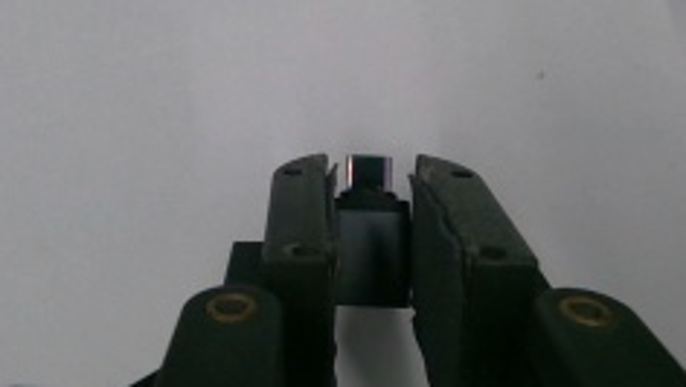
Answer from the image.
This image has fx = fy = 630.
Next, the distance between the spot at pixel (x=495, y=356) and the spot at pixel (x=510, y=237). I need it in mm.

It's about 14 mm.

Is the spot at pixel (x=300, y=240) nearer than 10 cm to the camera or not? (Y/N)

Y.

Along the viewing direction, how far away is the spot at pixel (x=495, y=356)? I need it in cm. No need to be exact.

That's 7 cm.

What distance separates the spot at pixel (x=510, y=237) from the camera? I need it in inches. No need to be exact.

It's about 3 in away.

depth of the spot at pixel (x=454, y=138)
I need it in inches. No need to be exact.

Around 5 in.

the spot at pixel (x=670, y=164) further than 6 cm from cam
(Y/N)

Y.

